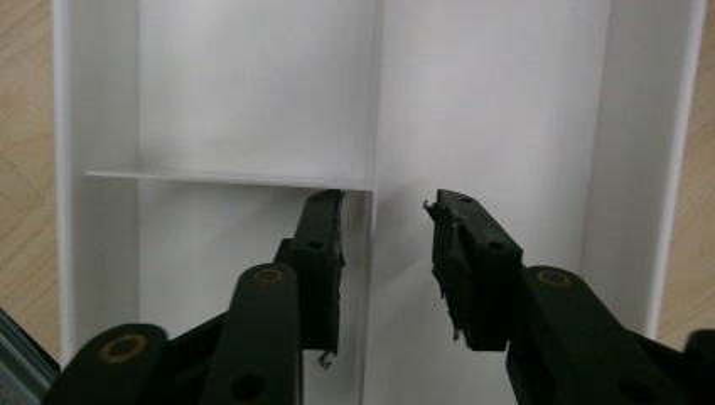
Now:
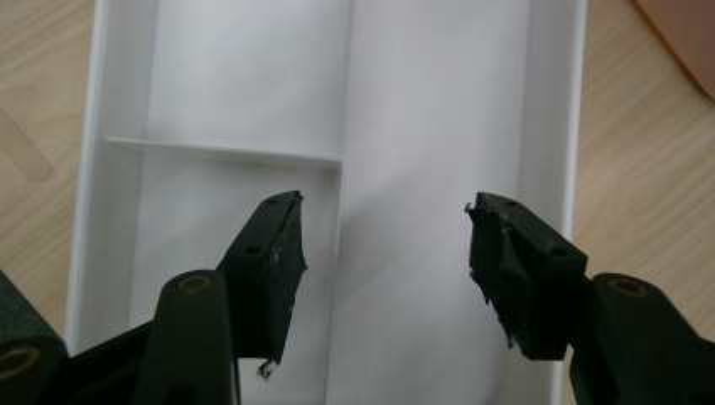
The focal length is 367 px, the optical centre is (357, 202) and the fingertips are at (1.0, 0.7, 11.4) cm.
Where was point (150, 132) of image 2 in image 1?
[144, 153]
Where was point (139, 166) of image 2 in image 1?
[134, 192]
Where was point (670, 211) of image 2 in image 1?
out of view
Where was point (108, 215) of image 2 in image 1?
[101, 255]
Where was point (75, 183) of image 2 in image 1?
[55, 221]
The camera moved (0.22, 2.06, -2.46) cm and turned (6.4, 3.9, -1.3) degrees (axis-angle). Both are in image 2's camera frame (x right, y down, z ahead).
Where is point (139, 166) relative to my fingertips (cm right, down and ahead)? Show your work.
Match in image 1: (134, 192)
Lens distortion: small
Without the rotation = (134, 192) rotated by (-6.4, -3.9, 1.3) degrees = (97, 228)
Disparity in y = 228 - 166 = 62 px
Pixels from centre = 228 - 202 = 26 px
Depth = (focal length * move down - pixels from centre * move ahead) / disparity = (367 * 2.06 - 26 * (-2.46)) / 62 = (756.02 - (-63.96)) / 62 = 819.98 / 62 = 13.2 cm
Right of the camera = (x - centre x) * depth / focal length = (139 - 357) * 13.2 / 367 = -7.8 cm
Down from the camera = (y - centre y) * depth / focal length = (166 - 202) * 13.2 / 367 = -1.3 cm
From the fingertips = (right, down, depth) - fingertips = (-7.8, -1.3, 13.2) - (1.0, 0.7, 11.4) = (-8.8, -2.0, 1.8) cm
Between the fingers? no
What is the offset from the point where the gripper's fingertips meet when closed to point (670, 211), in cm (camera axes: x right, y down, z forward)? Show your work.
Match in image 1: out of view, so can't triangulate
Depth by eye ≈ 16.1 cm
Right of the camera ≈ 13.9 cm
Down from the camera ≈ 0.4 cm
From the fingertips = (right, down, depth) - fingertips = (13.9, 0.4, 16.1) - (1.0, 0.7, 11.4) = (12.9, -0.3, 4.7) cm
Between the fingers? no
